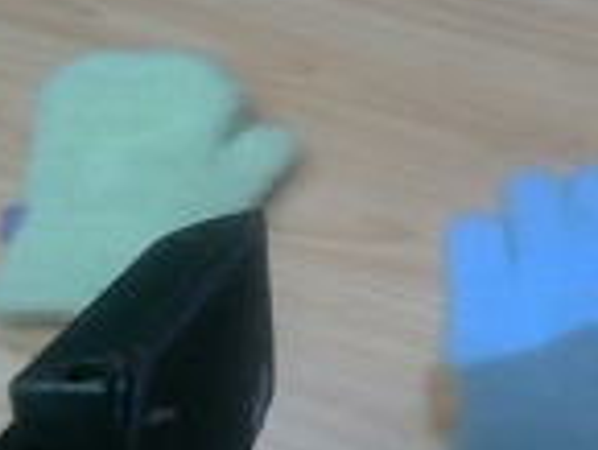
> Tell me if pixel (51, 274) is nearer to the camera than 52 cm.
yes
> Give me the range from the camera to pixel (191, 101).
about 31.2 cm
> Determine the distance from pixel (513, 369) to pixel (430, 324).
about 3.5 cm
> How far back from the lens is pixel (430, 324)?
about 26.9 cm
> What's the as-the-crow-flies distance from pixel (546, 200) to pixel (191, 101)?
about 12.2 cm
> 20 cm — is pixel (546, 200) closer than that to the camera?
no
